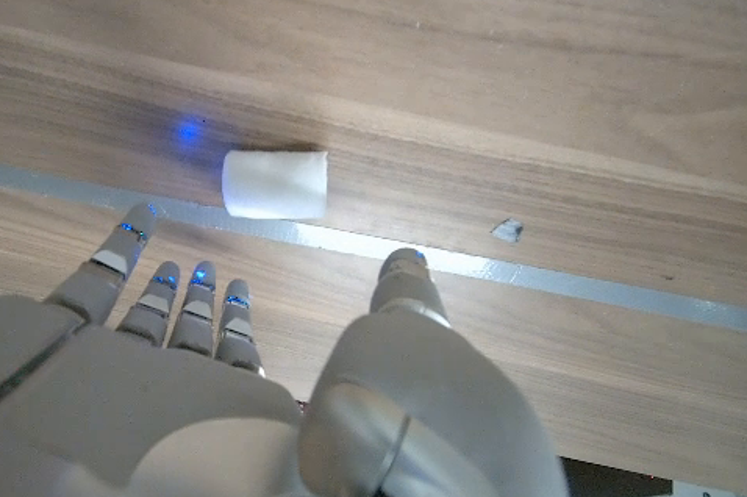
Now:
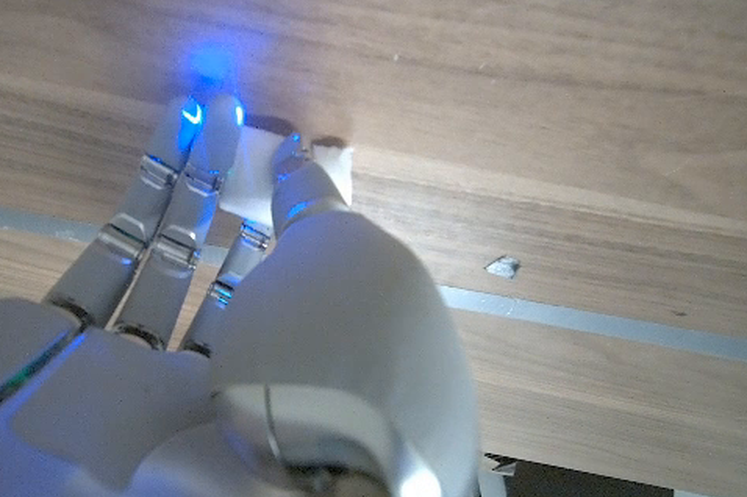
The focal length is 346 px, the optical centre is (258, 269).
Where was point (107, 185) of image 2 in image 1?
[148, 149]
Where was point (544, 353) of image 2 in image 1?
[545, 324]
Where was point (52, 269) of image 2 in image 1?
[84, 240]
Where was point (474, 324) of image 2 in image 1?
[481, 292]
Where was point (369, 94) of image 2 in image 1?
[393, 59]
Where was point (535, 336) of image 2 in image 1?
[536, 305]
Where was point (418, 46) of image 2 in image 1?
[436, 14]
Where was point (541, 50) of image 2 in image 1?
[541, 18]
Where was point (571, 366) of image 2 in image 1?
[570, 337]
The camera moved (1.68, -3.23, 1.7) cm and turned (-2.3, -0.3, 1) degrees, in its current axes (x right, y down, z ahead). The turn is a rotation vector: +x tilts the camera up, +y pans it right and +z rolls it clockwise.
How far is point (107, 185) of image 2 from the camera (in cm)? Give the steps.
Match in image 1: (148, 149)
Lens distortion: small, but non-square pixels can throw off triangulation
Depth ≈ 19.5 cm
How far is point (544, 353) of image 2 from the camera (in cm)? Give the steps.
Match in image 1: (545, 324)
Lens distortion: small
Corrected for the turn = (545, 324) rotated by (2.3, 0.3, -1) degrees = (547, 305)
Shift in y = 305 − 353 = -48 px
Pixels from centre = 305 − 269 = 36 px
Depth = (focal length × move down − pixels from centre × move ahead) ÷ shift = (346 × (-3.23) − 36 × 1.7) ÷ (-48) = (-1117.58 − 61.2) ÷ (-48) = -1178.78 ÷ (-48) = 24.6 cm
